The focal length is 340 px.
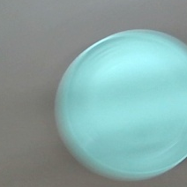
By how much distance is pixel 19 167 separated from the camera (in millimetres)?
505

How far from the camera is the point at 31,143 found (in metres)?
0.496

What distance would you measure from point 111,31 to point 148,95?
0.100 metres

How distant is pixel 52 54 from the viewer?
0.466 metres

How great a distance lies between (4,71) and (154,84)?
20.3cm

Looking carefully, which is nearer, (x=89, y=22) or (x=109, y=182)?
(x=89, y=22)

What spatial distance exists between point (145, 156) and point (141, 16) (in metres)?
0.192

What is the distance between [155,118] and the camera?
467 millimetres

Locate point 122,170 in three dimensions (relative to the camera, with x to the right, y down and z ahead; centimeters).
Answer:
(4.1, 10.7, 47.0)

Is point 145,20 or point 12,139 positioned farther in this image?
point 12,139

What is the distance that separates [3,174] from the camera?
509 mm

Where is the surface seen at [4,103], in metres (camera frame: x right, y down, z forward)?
(-0.120, 0.014, 0.487)

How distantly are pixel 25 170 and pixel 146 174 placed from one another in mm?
173

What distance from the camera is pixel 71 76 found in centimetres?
44.9

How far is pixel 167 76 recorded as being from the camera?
45.3 cm

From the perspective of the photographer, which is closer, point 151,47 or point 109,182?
point 151,47

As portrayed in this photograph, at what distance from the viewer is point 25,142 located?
496 mm
